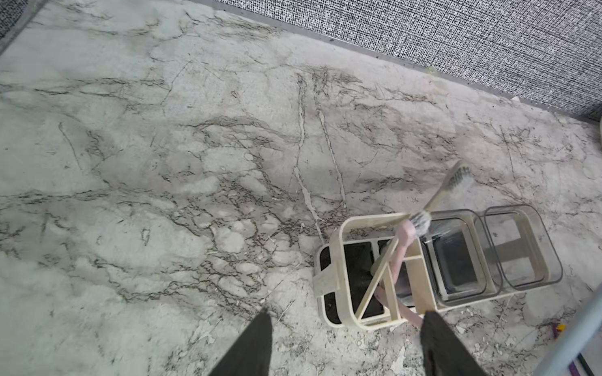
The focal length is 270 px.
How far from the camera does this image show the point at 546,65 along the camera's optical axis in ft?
1.477

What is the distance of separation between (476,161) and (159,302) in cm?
45.2

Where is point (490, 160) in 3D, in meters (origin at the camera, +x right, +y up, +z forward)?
(0.316, 0.043, 0.408)

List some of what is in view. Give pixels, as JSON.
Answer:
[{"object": "toothbrush holder", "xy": [370, 221]}]

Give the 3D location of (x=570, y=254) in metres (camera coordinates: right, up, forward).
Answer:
(0.413, -0.097, 0.364)

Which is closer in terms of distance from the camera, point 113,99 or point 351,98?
point 113,99

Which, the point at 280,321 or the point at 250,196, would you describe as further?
the point at 250,196

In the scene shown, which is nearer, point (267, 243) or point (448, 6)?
point (267, 243)

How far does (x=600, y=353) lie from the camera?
1.035 feet

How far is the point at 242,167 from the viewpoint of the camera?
1.134 ft

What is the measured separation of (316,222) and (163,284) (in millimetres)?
161

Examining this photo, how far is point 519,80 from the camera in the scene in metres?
0.484

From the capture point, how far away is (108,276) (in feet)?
0.942

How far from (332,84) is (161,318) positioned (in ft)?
1.134

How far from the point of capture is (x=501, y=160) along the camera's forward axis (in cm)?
41.2

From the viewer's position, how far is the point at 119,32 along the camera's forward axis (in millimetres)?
393

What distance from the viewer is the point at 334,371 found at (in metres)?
0.278

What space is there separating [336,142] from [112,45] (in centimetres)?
31.2
